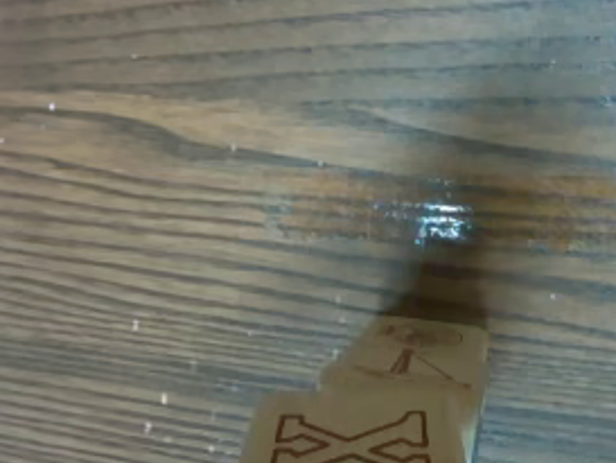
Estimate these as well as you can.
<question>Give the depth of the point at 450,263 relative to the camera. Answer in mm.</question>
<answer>about 184 millimetres</answer>
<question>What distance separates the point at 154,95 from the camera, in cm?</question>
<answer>about 20.3 centimetres</answer>
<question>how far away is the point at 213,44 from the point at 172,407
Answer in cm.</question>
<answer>about 10.1 centimetres</answer>
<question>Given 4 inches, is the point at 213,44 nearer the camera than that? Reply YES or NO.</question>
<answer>NO</answer>
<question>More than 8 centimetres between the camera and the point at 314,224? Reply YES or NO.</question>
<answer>YES</answer>
